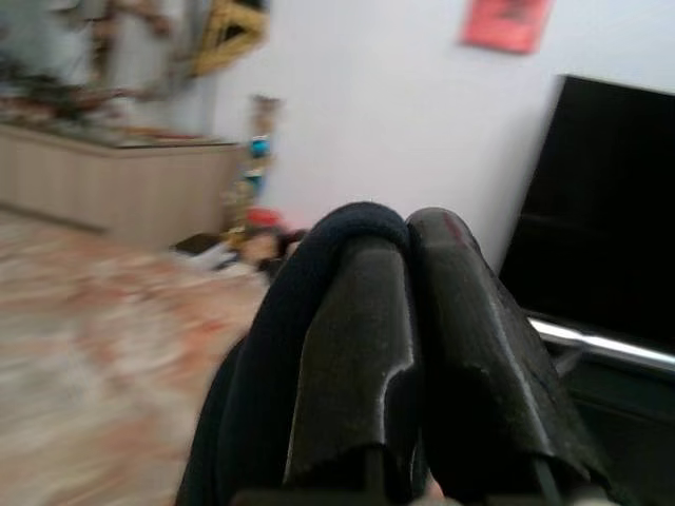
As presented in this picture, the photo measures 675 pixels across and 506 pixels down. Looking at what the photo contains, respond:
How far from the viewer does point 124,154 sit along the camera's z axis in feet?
2.703

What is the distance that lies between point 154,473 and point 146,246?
2.293ft

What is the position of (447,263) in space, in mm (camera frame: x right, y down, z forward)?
(19, 2, 73)

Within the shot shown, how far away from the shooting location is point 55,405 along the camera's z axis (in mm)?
352

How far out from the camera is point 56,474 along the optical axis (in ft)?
0.957

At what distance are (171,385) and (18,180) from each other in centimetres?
68.9

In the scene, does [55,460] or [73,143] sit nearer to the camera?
[55,460]

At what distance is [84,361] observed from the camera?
414 millimetres

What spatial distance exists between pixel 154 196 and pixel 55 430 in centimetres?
66.5

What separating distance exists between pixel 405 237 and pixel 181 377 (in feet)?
1.281

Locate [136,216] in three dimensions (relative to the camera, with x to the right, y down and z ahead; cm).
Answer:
(-41.8, -6.9, 87.9)

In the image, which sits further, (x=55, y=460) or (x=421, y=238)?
(x=55, y=460)

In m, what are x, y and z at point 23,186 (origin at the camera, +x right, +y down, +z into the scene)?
(-0.618, -0.126, 0.832)

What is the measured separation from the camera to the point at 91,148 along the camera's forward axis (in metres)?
0.779

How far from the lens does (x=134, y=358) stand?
1.415 ft

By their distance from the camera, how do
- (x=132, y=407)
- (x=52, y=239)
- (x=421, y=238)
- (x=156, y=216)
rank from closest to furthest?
(x=421, y=238)
(x=132, y=407)
(x=52, y=239)
(x=156, y=216)

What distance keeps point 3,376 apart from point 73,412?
0.084 meters

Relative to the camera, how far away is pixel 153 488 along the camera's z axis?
294mm

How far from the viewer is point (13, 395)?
0.354 m

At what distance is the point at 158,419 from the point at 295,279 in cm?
34.2

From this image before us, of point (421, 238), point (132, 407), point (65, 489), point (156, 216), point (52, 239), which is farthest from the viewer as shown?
point (156, 216)

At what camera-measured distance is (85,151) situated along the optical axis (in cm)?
78.3

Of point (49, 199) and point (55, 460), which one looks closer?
point (55, 460)
